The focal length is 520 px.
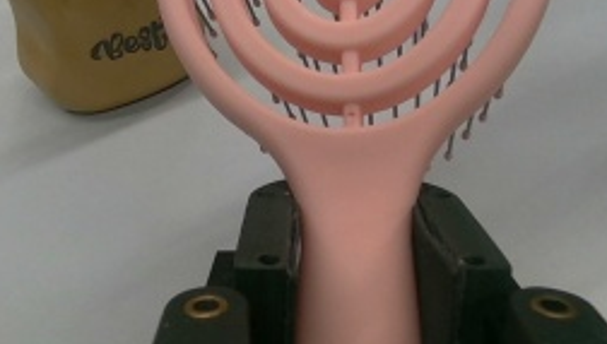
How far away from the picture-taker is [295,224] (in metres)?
0.081

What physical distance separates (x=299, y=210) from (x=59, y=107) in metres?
0.200

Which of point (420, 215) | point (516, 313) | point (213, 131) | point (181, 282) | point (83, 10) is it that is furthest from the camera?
point (213, 131)

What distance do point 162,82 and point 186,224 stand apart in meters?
0.079

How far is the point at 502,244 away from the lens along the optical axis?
0.614 ft

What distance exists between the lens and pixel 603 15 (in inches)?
11.31

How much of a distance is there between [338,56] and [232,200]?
123mm

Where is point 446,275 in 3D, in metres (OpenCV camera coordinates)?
(0.019, 0.014, 0.068)

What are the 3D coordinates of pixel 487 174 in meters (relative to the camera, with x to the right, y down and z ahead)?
(0.074, 0.001, 0.210)

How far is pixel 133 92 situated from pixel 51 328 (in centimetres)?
11.0

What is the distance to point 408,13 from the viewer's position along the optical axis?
0.284 ft

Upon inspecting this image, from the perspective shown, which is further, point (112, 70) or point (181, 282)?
point (112, 70)

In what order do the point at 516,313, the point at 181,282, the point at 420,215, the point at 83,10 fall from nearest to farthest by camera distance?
the point at 516,313 < the point at 420,215 < the point at 181,282 < the point at 83,10

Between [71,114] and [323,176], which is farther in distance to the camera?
[71,114]

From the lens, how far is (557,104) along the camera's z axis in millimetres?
238

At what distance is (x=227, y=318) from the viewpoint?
61 millimetres

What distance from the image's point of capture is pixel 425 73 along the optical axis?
0.277ft

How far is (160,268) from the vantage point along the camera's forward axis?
0.182m

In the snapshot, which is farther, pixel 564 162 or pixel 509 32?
pixel 564 162

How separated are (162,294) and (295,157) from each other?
0.111 m

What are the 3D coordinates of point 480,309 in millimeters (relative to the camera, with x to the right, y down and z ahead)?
(22, 17, 66)

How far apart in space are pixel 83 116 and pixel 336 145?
190mm

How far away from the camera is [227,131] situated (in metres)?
0.231
